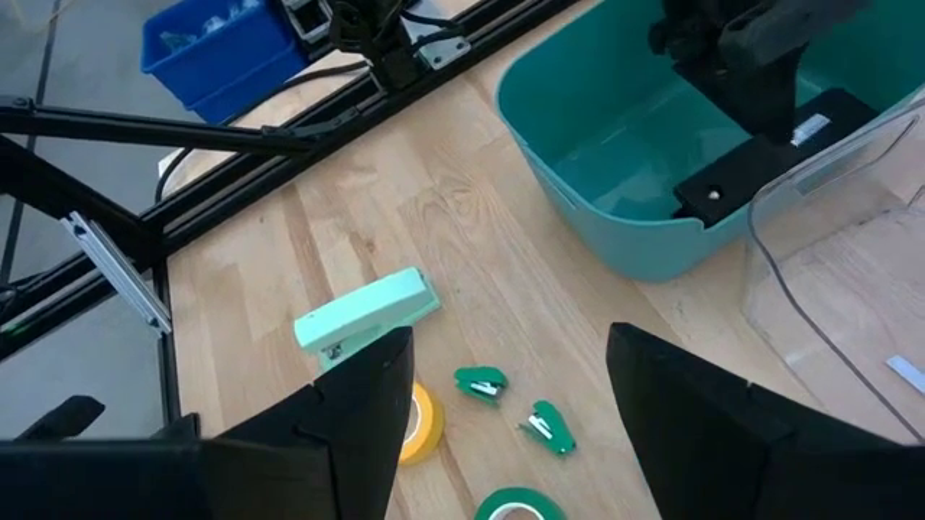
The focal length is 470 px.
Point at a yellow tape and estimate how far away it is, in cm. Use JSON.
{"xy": [425, 435], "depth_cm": 34.2}
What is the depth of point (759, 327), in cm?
32.9
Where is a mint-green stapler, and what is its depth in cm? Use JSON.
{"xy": [396, 301], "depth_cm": 38.6}
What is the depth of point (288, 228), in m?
0.521
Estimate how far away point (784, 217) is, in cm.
31.0
